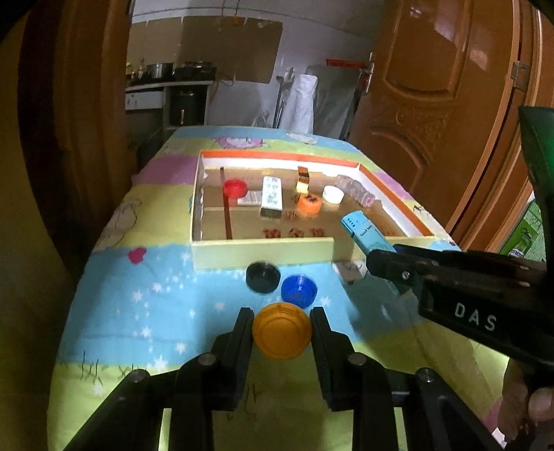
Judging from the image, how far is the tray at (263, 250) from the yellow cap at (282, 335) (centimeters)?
10.8
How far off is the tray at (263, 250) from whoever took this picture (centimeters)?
20.5
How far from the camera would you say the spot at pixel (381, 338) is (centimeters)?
17.2
